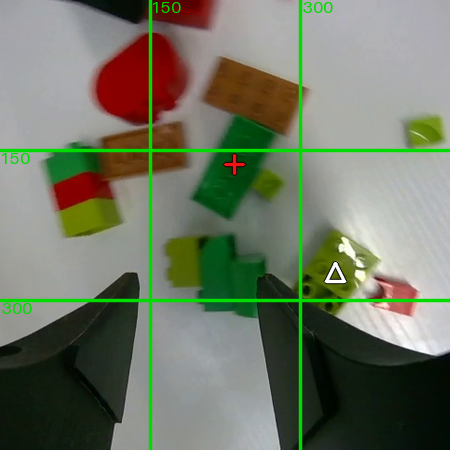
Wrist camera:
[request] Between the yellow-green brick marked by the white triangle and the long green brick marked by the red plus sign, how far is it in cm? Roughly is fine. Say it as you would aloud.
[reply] nine centimetres
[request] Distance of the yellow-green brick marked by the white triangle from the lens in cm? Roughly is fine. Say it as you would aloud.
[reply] twenty-two centimetres
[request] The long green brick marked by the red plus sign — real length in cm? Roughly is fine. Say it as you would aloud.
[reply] six centimetres
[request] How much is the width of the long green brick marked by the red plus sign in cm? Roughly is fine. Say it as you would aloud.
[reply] three centimetres
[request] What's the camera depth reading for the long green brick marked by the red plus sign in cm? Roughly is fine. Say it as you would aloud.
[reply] twenty-four centimetres
